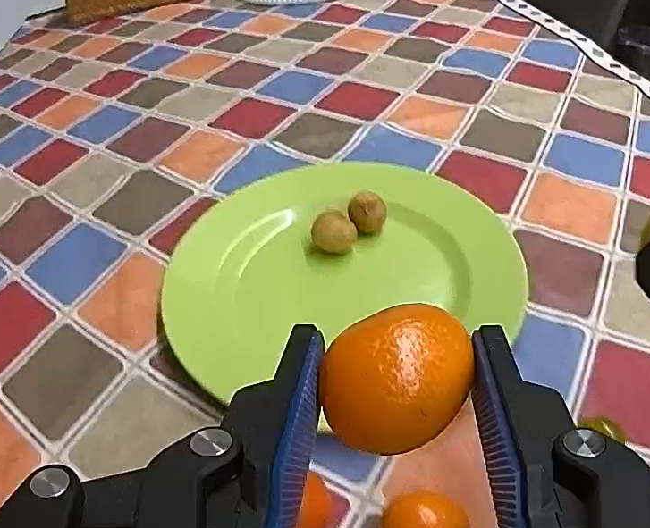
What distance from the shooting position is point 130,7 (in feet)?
2.736

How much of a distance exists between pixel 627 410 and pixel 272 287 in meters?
0.221

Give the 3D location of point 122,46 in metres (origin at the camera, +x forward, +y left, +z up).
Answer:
(0.711, 0.300, 0.302)

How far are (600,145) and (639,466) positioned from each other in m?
0.446

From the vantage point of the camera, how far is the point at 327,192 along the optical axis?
0.393m

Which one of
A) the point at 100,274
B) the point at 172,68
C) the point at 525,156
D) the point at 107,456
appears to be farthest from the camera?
the point at 172,68

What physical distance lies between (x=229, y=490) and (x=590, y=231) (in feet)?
1.156

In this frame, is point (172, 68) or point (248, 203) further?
point (172, 68)

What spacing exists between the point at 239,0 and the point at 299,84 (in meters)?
0.370

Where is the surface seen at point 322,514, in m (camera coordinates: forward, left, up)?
(0.220, 0.004, -0.108)

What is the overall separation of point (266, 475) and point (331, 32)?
0.682m

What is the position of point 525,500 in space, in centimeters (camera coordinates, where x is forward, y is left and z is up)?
(7.1, -2.8, -3.5)

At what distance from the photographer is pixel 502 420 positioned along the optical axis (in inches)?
3.47

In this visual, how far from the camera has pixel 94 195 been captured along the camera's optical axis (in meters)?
0.441

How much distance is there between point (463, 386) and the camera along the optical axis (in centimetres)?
10.9

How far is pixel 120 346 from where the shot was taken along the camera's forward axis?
32.3 cm

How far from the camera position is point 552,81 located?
1.770ft

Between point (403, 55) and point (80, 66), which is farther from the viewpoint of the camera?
point (80, 66)

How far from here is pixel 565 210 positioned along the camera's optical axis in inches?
14.93

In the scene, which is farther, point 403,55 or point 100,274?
point 403,55

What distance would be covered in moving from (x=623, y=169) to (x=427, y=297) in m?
0.231

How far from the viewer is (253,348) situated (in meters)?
0.305

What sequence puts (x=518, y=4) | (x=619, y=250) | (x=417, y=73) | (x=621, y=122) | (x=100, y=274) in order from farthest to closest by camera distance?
(x=518, y=4), (x=417, y=73), (x=621, y=122), (x=100, y=274), (x=619, y=250)
